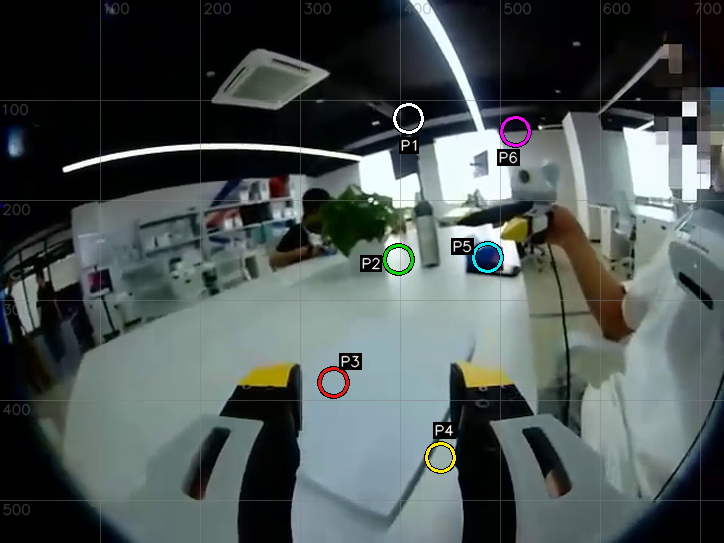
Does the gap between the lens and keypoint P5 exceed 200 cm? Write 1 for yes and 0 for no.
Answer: 0
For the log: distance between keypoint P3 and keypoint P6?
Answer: 616.7 cm.
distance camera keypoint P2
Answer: 108.0 cm.
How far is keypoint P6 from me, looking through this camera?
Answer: 424.8 cm.
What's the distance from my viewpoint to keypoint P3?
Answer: 31.1 cm.
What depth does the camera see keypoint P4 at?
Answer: 16.8 cm.
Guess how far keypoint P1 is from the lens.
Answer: 443.8 cm.
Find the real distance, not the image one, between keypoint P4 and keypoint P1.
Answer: 548.6 cm.
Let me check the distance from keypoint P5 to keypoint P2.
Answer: 44.3 cm.
